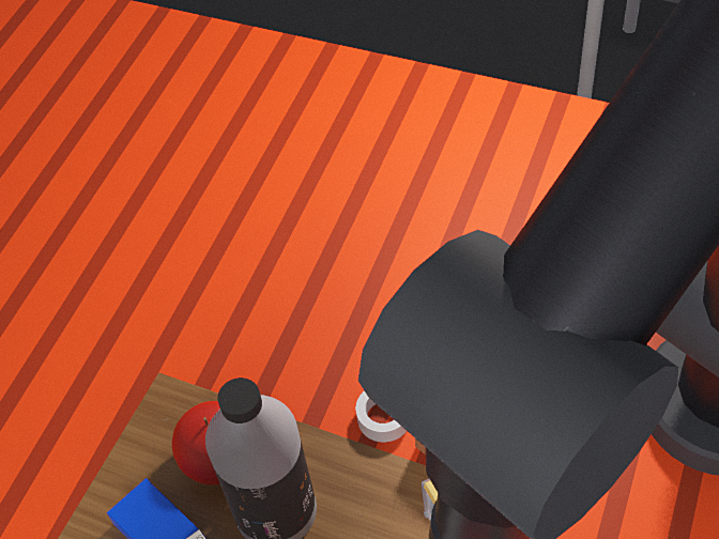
How far away does the spot at <657, 250> sit from the point where this was shot, in inches? No need to be exact. about 19 inches
Depth of the bottle at <260, 463> from the viewer, in inches? No need to be exact. about 32 inches
Can you tell me whether the spot at <163, 503> or the spot at <402, 118> is closer to the camera? the spot at <163, 503>
The bottle at <260, 463> to the spot at <664, 401>, how far, in inches? No need to be exact. about 14 inches
Find the difference in distance from the camera, the spot at <85, 388> versus the spot at <664, 401>. Measure in inches. No need to be exact. about 20 inches
depth from camera for the spot at <636, 428>
Measure in inches. No need to be exact. about 20 inches
